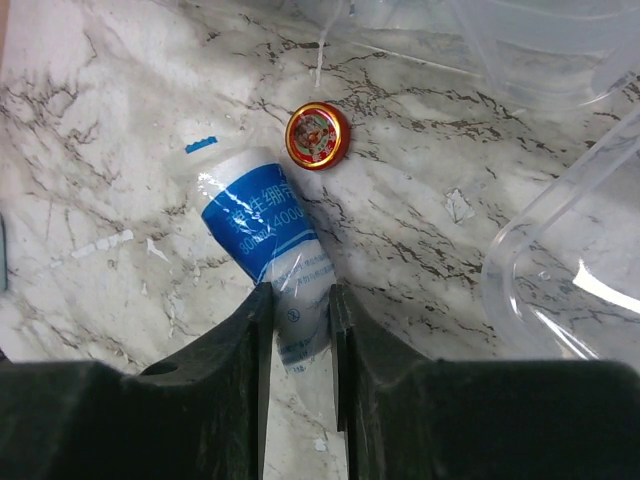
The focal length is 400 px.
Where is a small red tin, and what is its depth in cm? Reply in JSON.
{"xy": [318, 137], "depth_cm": 15.0}
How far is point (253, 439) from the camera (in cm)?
9.2
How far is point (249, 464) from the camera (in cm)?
8.8
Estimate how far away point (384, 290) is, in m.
0.15
